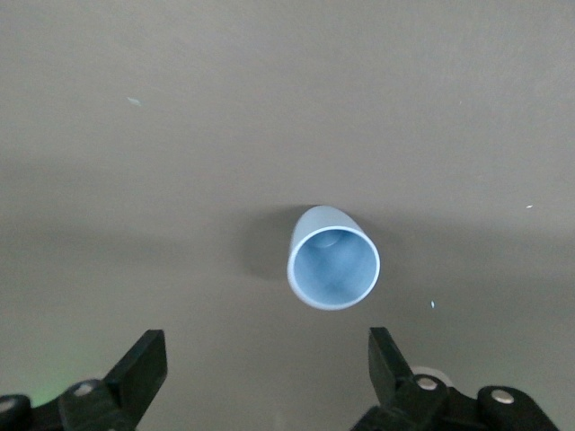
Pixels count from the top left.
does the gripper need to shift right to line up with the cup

yes

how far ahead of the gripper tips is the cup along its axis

roughly 21.8 centimetres

